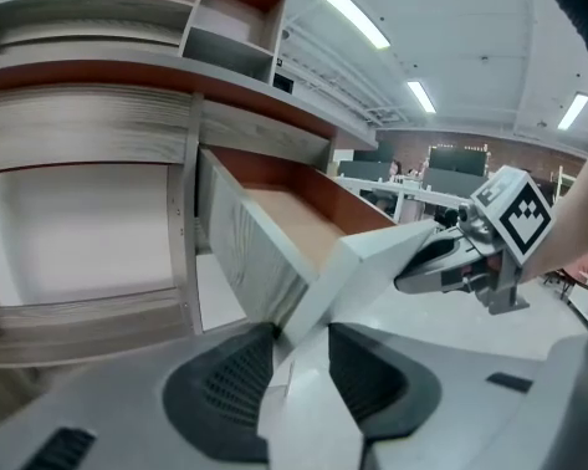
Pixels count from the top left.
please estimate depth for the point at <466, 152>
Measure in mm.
It's 1205mm away.

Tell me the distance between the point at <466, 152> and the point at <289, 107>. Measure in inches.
approx 75.1in

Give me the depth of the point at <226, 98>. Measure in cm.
Approximately 17.2cm.

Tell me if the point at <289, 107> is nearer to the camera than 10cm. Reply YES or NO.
NO

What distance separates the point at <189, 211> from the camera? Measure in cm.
Approximately 19.3cm.

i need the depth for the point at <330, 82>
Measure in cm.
About 278.7cm.

